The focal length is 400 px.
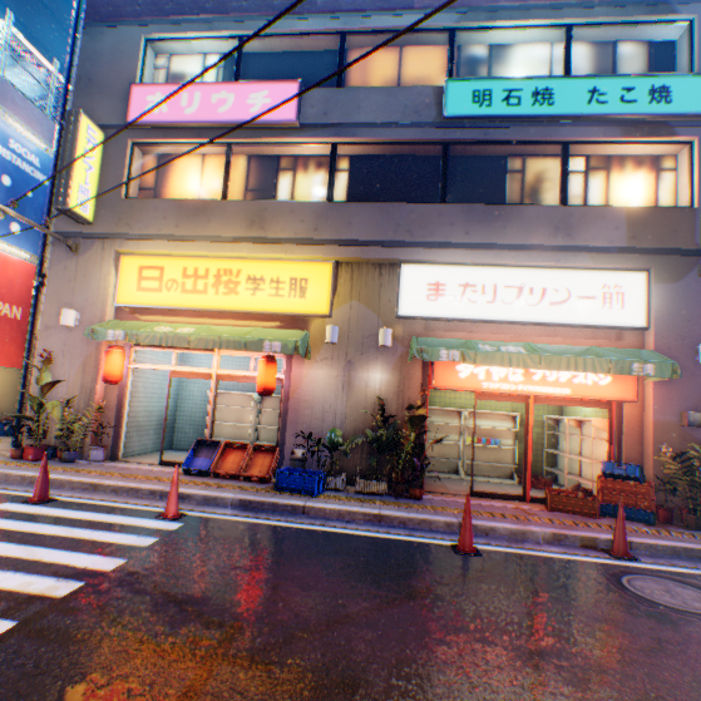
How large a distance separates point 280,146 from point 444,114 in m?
4.09

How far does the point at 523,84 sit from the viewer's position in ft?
32.6

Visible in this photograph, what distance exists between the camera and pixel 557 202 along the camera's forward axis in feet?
33.5

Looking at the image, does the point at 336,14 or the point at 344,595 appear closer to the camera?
the point at 344,595

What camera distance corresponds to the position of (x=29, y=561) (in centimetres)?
441

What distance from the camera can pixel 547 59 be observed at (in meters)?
10.7

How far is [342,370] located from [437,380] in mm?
2222

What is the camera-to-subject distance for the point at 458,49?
1096cm

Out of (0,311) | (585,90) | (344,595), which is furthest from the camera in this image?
(0,311)

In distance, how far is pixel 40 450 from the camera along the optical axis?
29.7 feet

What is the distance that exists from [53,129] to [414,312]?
18019 millimetres

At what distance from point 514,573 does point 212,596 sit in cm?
392

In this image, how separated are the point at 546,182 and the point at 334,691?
11116 mm

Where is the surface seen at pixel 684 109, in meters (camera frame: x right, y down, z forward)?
(7.45, -5.36, 9.55)

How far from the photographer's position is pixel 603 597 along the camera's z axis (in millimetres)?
4879

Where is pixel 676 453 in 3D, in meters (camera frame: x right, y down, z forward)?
(6.44, 2.06, 8.13)

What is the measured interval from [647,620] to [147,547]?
19.7 feet

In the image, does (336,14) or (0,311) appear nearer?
(336,14)

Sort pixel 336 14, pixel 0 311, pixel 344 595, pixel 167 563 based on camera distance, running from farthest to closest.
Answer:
pixel 0 311, pixel 336 14, pixel 167 563, pixel 344 595

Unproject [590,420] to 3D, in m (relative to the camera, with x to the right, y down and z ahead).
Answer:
(5.99, 1.79, 10.25)

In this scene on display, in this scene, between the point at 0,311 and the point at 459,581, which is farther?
the point at 0,311

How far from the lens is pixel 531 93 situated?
9.89 metres

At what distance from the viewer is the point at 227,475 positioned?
8.72 meters
